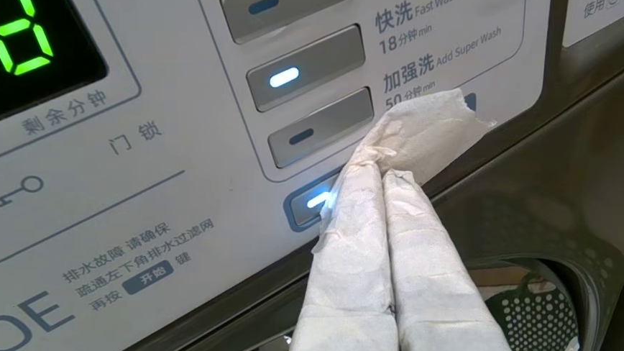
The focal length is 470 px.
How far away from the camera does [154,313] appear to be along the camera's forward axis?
0.376ft

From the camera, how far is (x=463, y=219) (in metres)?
0.174

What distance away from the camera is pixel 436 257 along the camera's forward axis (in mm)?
102

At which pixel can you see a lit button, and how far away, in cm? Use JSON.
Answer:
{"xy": [308, 202], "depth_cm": 12.3}

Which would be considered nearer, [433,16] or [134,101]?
[134,101]

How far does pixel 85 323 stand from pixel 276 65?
0.071 meters

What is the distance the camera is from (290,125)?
0.106 metres

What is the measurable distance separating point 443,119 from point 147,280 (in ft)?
0.282

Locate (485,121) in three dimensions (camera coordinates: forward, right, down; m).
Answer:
(0.141, 0.053, -0.016)

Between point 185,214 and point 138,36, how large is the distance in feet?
0.126

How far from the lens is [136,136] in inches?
3.57

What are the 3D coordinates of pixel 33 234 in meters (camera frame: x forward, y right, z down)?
(0.091, -0.052, 0.011)

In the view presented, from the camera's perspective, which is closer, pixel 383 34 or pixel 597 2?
pixel 383 34

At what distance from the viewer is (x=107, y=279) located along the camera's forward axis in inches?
4.06

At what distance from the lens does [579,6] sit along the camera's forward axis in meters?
0.153

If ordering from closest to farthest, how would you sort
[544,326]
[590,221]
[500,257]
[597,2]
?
1. [597,2]
2. [500,257]
3. [590,221]
4. [544,326]

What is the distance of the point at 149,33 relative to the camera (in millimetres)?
84

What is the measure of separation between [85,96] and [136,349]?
2.60 inches
